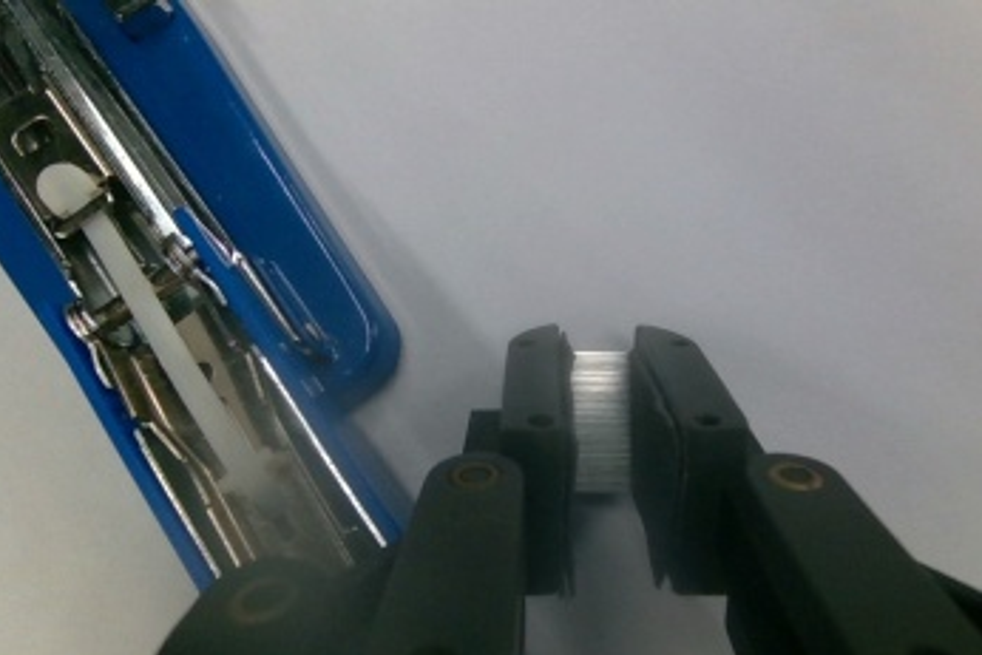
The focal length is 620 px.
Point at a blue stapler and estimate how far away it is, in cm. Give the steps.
Pixel: (163, 242)
Edge pixels: (55, 341), (298, 189)
Size in pixels = √((298 - 55)² + (341 - 189)²) = 287 px
Physical size ≈ 4.5 cm
Depth = focal length × physical size / size in pixels = 620 × 4.5 / 287 = 9.7 cm
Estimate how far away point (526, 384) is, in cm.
8.0
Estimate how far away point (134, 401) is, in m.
0.08
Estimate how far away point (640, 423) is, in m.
0.09
